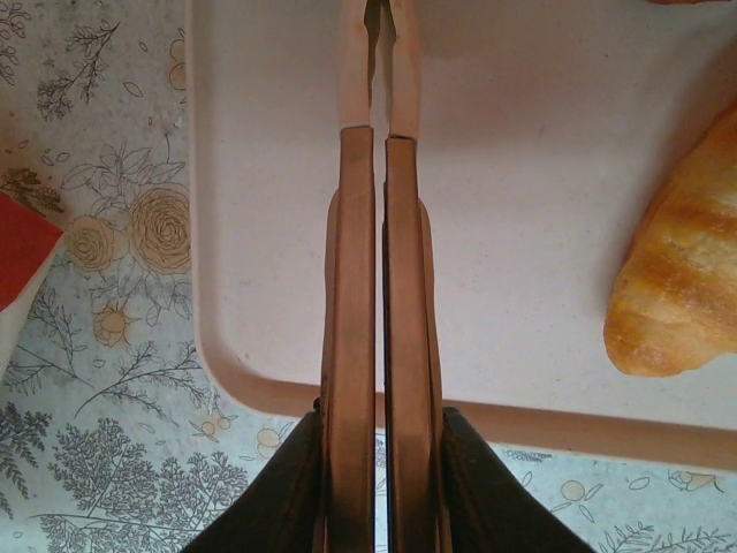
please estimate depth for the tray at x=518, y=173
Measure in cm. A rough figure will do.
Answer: The tray at x=518, y=173 sits about 16 centimeters away.
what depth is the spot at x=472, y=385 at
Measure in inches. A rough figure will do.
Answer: Its depth is about 7 inches.
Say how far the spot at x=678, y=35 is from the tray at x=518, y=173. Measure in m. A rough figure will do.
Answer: They're about 0.07 meters apart.
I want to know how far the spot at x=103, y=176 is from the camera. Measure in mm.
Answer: I'd say 199 millimeters.
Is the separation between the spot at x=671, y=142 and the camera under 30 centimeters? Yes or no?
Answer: yes
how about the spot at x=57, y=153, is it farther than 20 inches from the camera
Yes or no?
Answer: no
